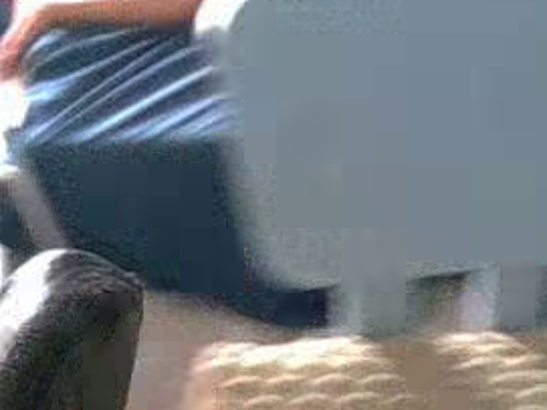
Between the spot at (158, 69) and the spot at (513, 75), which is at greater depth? The spot at (158, 69)
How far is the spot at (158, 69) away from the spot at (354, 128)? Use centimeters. Approx. 69.6 centimetres
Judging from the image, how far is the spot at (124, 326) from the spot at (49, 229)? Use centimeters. Approx. 101.7 centimetres
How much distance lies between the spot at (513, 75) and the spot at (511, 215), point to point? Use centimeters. Approx. 9.0 centimetres
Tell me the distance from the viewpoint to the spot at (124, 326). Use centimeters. Approx. 9.5 centimetres
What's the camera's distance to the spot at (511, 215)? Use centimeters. Approx. 48.9 centimetres
